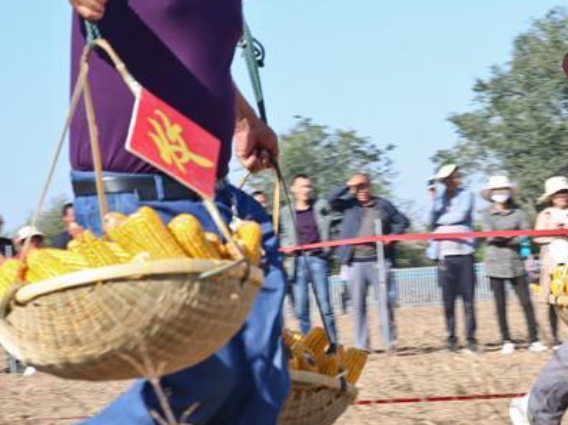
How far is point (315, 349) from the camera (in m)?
4.215
